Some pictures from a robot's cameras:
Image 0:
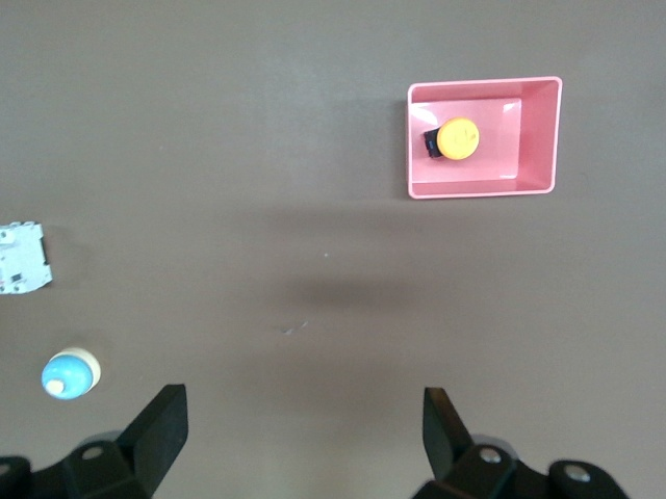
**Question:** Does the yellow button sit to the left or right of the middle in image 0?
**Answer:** Right.

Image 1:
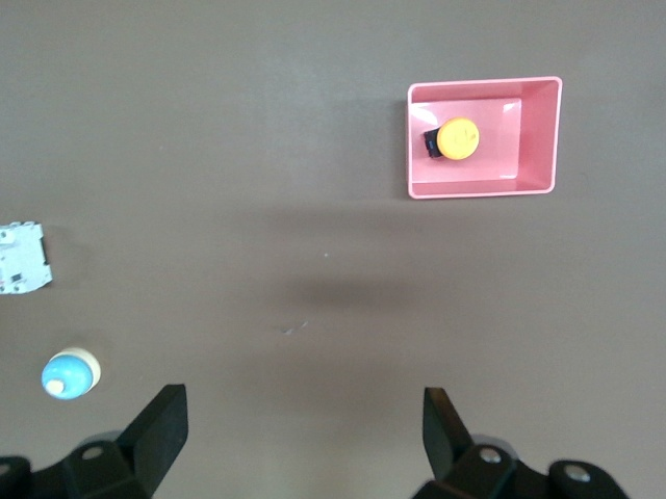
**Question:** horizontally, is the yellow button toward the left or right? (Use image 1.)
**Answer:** Right.

